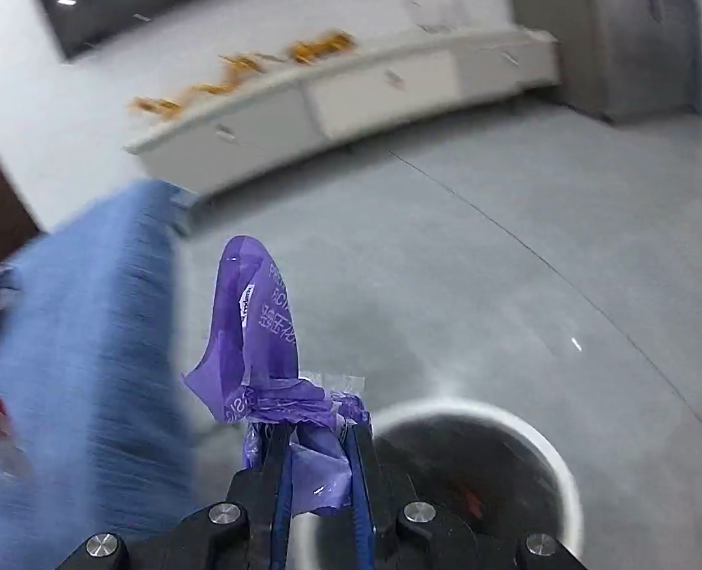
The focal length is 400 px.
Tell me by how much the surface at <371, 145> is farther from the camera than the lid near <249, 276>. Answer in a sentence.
No lid in view, so I can't say.
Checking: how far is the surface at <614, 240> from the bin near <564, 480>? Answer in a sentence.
Going straight from the surface at <614, 240> to the bin near <564, 480> covers 832mm.
